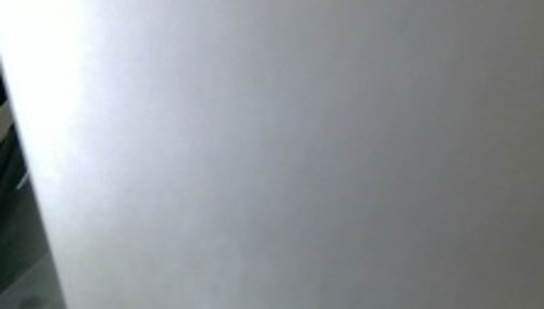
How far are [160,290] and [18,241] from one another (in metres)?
0.10

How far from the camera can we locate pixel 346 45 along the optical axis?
0.137 ft

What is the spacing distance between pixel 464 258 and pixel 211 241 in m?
0.02

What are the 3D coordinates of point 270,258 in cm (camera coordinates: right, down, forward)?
(0.0, 1.0, 4.9)

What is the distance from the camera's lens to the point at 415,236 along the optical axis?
0.04 m

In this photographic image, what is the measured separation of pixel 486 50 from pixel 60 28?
0.04 meters

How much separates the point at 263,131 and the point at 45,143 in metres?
0.03

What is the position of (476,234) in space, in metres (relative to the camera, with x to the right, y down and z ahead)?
(0.018, 0.007, 0.044)

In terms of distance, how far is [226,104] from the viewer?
46mm

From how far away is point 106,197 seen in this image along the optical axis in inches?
2.13

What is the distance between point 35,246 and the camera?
14.5cm

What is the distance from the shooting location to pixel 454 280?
0.05m

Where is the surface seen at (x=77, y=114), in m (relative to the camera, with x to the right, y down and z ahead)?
(-0.018, -0.004, 0.052)

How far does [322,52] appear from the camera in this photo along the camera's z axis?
42 mm

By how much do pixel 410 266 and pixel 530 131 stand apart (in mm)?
15

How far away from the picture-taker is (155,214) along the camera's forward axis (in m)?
0.05

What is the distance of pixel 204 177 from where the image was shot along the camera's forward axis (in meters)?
0.05
